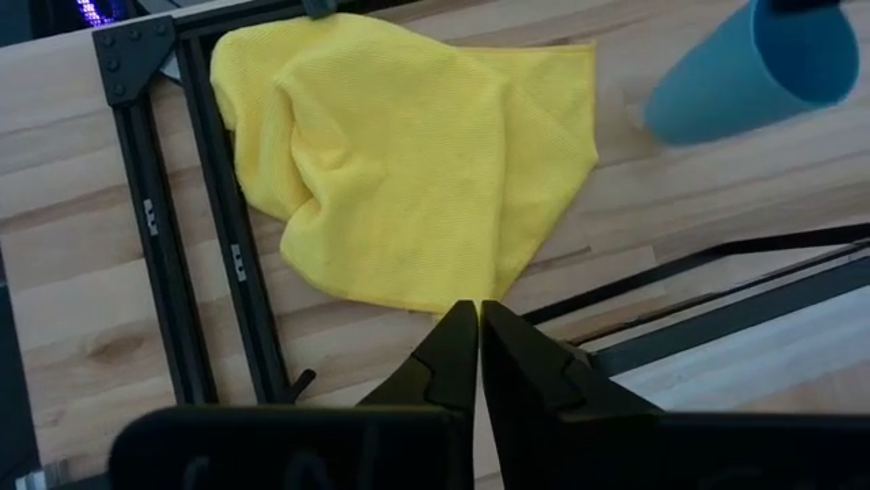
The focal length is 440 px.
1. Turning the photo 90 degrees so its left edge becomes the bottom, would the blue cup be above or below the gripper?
above
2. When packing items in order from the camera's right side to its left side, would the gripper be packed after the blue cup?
yes
